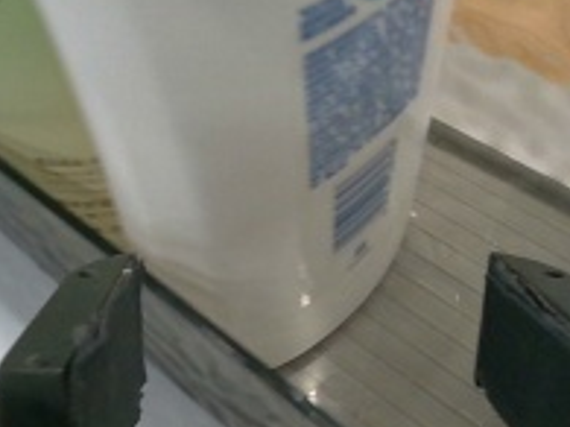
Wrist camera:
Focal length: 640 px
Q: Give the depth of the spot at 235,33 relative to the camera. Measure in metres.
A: 0.102 metres.
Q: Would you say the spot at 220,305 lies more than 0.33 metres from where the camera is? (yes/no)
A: No.
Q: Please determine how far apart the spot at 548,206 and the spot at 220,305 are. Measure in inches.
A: 5.5 inches.
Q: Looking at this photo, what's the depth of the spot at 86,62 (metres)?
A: 0.106 metres.
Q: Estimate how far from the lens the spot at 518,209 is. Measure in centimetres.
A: 23.8 centimetres.
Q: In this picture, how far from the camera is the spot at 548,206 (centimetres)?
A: 23.8 centimetres.
